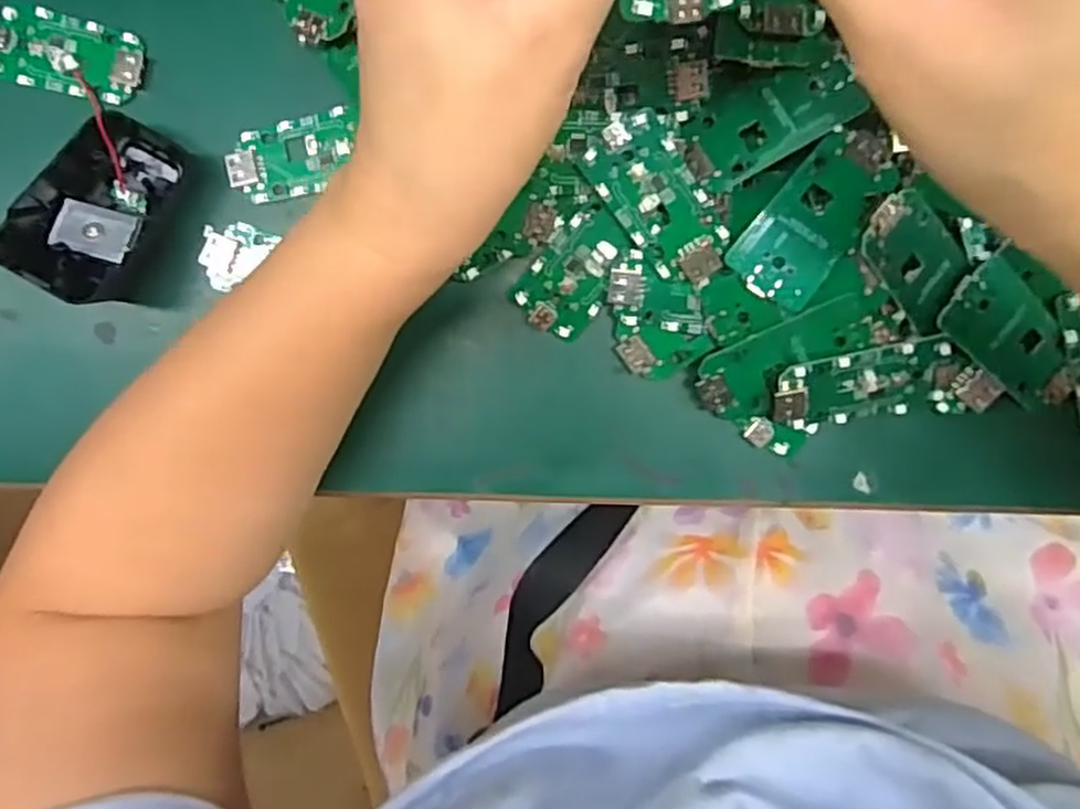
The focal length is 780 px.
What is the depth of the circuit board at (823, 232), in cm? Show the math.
Endpoints: (884, 131), (753, 294)
True size ≈ 7.3 cm
Size in pixels = √((884 - 753)² + (294 - 131)²) = 209 px
Depth = focal length · true size / size in pixels = 780 · 7.3 / 209 = 27.2 cm
